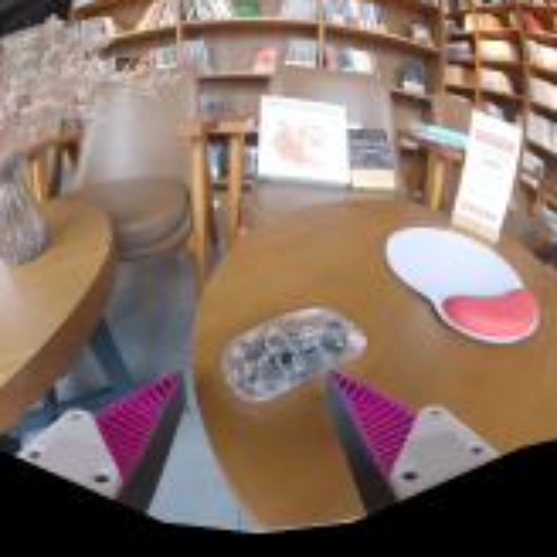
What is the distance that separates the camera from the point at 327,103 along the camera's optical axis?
91.2 cm

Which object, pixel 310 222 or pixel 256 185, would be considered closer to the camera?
pixel 310 222

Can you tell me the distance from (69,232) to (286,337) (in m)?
0.382

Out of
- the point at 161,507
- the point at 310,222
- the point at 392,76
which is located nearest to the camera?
the point at 310,222

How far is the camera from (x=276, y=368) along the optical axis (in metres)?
0.210

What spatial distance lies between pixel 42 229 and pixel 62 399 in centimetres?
61.6

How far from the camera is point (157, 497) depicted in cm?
51.1

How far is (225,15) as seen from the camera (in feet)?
4.141

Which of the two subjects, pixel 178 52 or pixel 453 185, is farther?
pixel 178 52

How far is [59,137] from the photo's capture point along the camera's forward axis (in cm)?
79.7

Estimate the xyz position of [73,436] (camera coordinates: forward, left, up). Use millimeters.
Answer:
(75, 72, -59)

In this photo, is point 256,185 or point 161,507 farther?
point 256,185

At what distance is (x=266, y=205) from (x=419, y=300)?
1.662ft

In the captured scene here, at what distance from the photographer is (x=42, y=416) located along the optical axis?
495 millimetres

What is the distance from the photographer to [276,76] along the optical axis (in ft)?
2.905

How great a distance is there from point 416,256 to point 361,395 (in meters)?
0.299

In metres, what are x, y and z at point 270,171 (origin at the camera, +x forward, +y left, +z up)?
(0.878, 0.023, 0.329)

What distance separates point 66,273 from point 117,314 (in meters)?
0.843

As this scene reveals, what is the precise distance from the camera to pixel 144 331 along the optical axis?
0.981 m

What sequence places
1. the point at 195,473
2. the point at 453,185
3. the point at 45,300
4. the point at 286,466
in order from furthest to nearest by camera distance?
the point at 453,185 → the point at 195,473 → the point at 45,300 → the point at 286,466

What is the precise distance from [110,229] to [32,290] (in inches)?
6.34

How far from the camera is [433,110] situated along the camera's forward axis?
92.4cm

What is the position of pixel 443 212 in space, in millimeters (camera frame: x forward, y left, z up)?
(527, -337, 129)
